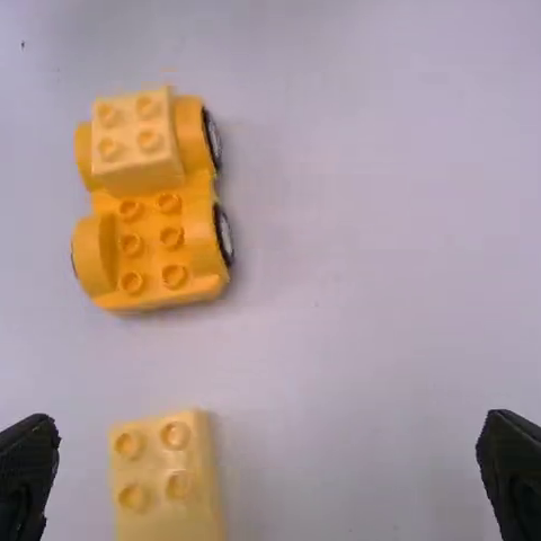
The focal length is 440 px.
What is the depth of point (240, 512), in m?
0.161
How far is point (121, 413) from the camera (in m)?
0.178
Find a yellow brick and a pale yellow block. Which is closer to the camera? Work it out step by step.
Yellow brick: at (166, 488), depth: about 14.7 cm
Pale yellow block: at (135, 151), depth: about 17.2 cm
Compare the depths: 14.7 < 17.2
Closer: yellow brick
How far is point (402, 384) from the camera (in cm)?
16.9
